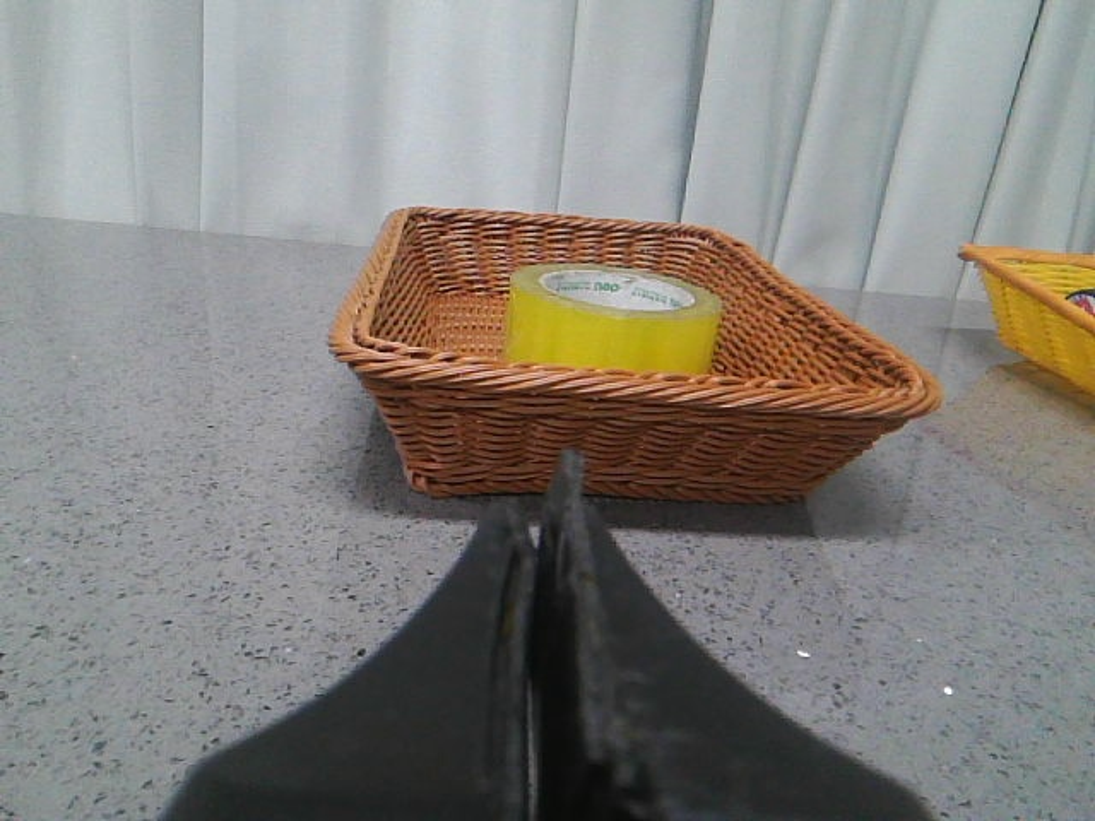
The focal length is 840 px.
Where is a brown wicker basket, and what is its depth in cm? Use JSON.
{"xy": [799, 392], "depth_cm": 30.8}
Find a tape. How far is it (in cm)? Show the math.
Position in the image: (575, 315)
Opposite edges: (509, 311), (717, 324)
Size in the image = √((717 − 509)² + (324 − 311)²) = 208 px
True size ≈ 10.3 cm
Depth = focal length × true size ÷ size in the image = 840 × 10.3 ÷ 208 = 41.6 cm
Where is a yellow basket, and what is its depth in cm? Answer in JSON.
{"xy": [1029, 283], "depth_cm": 54.6}
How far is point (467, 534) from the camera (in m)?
0.316
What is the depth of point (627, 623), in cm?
8.3
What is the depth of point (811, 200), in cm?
78.2
